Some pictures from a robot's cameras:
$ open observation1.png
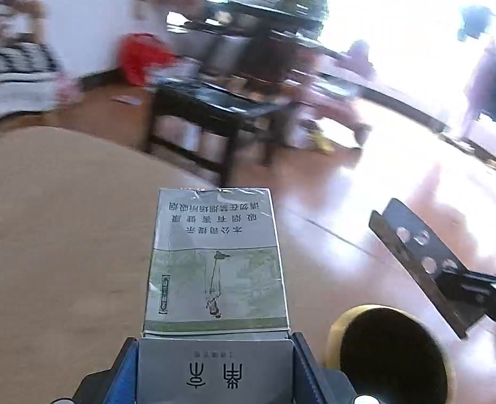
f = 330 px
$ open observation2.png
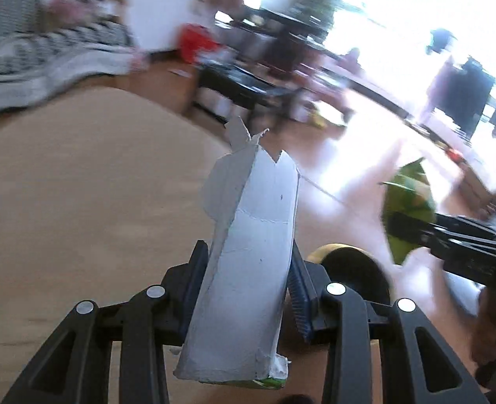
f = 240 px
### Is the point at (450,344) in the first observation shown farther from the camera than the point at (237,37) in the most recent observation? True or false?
False.

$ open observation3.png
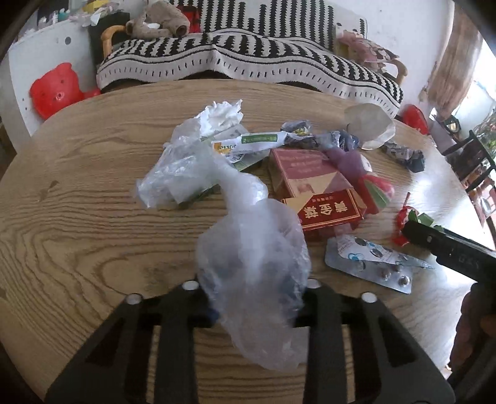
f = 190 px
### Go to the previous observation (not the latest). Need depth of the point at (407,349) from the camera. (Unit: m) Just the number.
0.048

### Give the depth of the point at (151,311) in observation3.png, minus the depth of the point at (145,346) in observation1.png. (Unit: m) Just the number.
-0.036

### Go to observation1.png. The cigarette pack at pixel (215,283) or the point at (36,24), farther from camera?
point at (36,24)

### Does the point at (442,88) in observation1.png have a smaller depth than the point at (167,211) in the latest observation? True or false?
False.

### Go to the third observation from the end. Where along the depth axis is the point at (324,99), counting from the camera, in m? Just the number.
1.537

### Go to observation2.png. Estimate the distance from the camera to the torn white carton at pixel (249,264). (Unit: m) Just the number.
0.088

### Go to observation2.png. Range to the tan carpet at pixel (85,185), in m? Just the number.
0.239

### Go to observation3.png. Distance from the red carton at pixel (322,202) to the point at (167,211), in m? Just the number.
0.120

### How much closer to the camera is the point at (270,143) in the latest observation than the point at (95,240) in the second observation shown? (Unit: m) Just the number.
0.034

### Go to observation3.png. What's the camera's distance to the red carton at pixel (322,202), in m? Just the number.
0.127

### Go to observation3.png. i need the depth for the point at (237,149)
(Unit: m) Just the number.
0.163

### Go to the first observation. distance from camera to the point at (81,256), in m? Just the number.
0.247

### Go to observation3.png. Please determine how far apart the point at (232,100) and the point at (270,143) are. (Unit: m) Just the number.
0.156

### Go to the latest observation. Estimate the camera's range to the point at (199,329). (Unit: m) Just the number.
0.098

